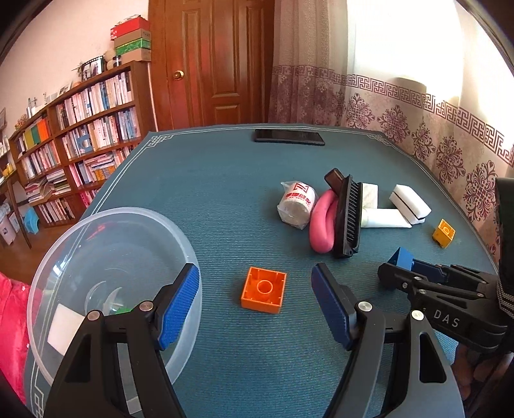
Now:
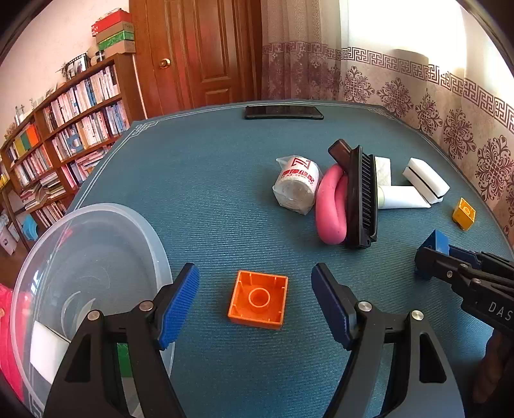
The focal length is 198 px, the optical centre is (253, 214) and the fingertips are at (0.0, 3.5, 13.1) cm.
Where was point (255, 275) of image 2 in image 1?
[262, 270]
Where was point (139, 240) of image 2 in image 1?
[167, 239]
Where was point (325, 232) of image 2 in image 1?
[316, 243]
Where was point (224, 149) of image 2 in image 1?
[236, 169]
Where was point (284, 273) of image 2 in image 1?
[283, 271]
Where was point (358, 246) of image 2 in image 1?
[342, 255]
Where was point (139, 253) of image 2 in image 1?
[168, 249]
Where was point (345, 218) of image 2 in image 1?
[333, 233]
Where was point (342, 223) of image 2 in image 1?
[330, 237]
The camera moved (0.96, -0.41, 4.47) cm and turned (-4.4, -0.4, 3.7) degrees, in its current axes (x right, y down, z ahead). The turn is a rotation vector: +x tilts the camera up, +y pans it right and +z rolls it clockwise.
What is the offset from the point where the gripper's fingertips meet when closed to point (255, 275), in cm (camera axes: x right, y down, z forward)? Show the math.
Same point in image 1: (262, 270)
Lens distortion: small
With the camera's turn undone = (262, 270) rotated by (4.4, 0.4, -3.7) degrees = (266, 253)
Disparity in y = 253 - 275 = -22 px
Pixels from centre = 253 - 214 = 39 px
Depth = (focal length * move down - pixels from centre * move ahead) / disparity = (198 * (-0.41) - 39 * 4.47) / (-22) = (-81.18 - 174.33) / (-22) = -255.51 / (-22) = 11.6 cm
Right of the camera = (x - centre x) * depth / focal length = (255 - 253) * 11.6 / 198 = 0.1 cm
Down from the camera = (y - centre y) * depth / focal length = (275 - 214) * 11.6 / 198 = 3.6 cm
From the fingertips = (right, down, depth) - fingertips = (0.1, 3.6, 11.6) - (0.0, 3.5, 13.1) = (0.1, 0.1, -1.5) cm
Is that point where the fingertips would close? yes
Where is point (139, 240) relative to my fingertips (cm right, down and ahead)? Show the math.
Same point in image 1: (167, 239)
Lens distortion: too large to triangulate
Depth ~ 14.0 cm
Right of the camera ~ -9.2 cm
Down from the camera ~ 2.1 cm
From the fingertips = (right, down, depth) - fingertips = (-9.2, 2.1, 14.0) - (0.0, 3.5, 13.1) = (-9.2, -1.4, 0.9) cm
Is that point where the fingertips would close? no
